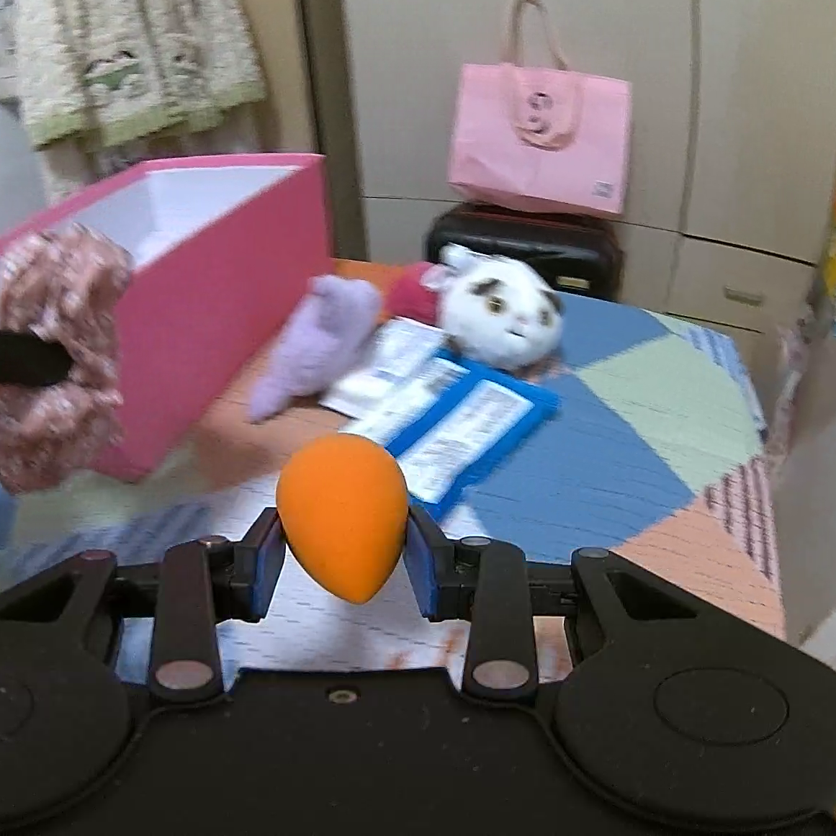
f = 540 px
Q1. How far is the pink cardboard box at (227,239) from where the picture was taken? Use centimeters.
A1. 32.6 cm

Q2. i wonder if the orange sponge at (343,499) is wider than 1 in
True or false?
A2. true

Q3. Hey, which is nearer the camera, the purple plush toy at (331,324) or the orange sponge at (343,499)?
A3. the orange sponge

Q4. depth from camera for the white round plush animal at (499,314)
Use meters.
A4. 0.301 m

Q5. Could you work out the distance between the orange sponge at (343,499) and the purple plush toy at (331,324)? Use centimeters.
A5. 17.6 cm

